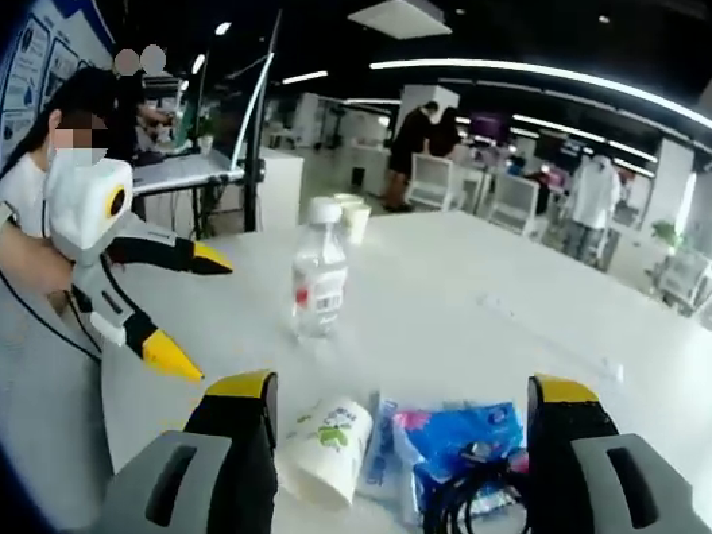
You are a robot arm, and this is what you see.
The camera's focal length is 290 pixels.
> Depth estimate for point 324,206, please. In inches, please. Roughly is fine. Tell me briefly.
Looking through the camera, point 324,206 is about 11 inches away.
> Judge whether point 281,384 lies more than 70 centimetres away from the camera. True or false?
false
